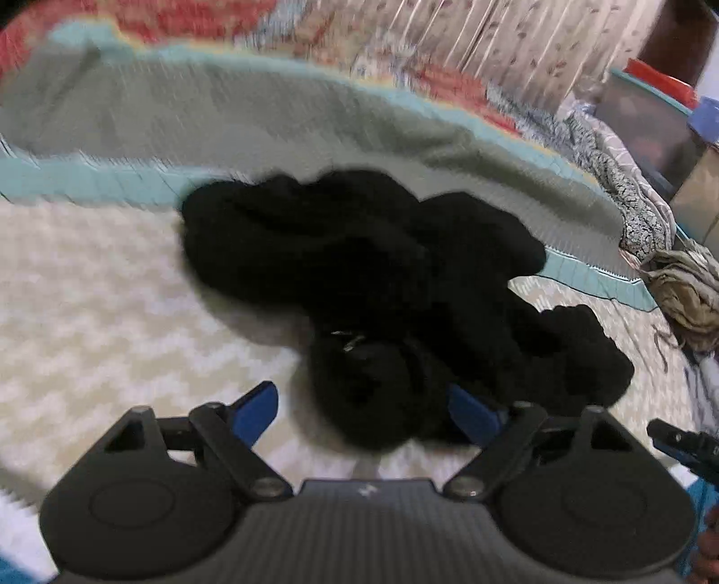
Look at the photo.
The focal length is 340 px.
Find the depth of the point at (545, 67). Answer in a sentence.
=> The estimated depth of the point at (545, 67) from the camera is 933 millimeters.
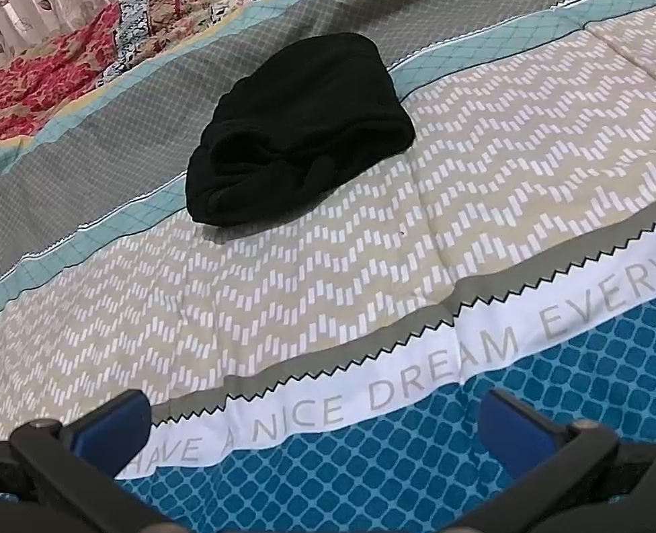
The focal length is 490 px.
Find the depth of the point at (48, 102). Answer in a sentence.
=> The estimated depth of the point at (48, 102) from the camera is 919 millimeters.
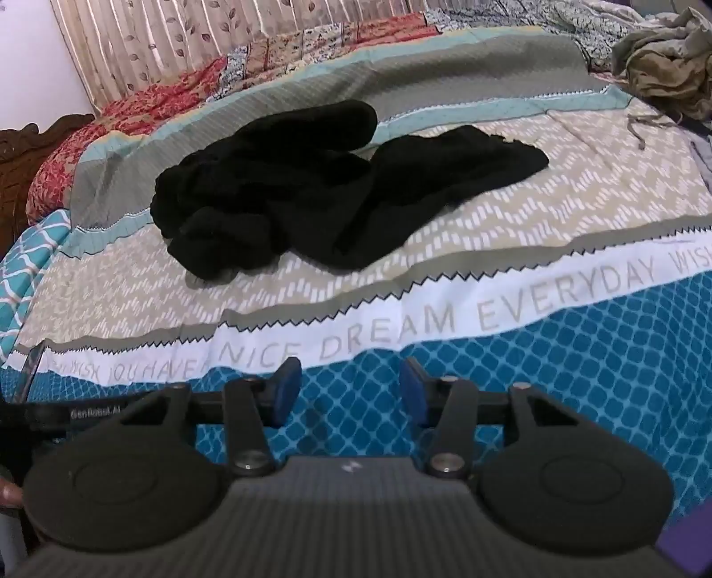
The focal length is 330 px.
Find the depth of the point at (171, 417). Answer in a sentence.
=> The estimated depth of the point at (171, 417) from the camera is 68 millimeters.
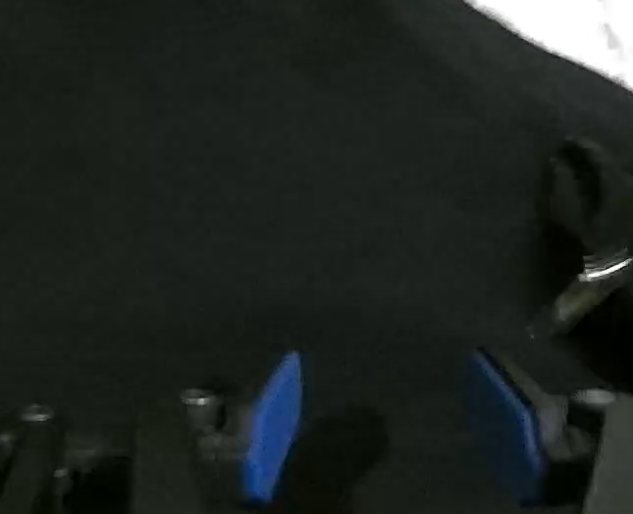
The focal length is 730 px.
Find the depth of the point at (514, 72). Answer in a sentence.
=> The estimated depth of the point at (514, 72) from the camera is 268 millimeters.
